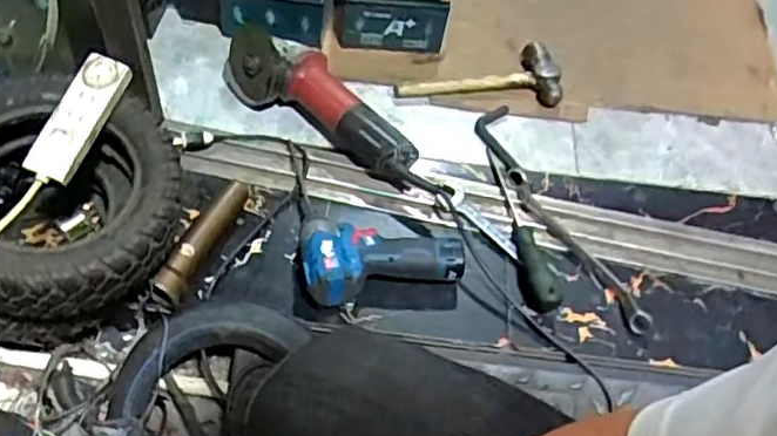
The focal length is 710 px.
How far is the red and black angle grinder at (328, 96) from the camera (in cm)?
94.7
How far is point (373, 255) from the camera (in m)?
0.800
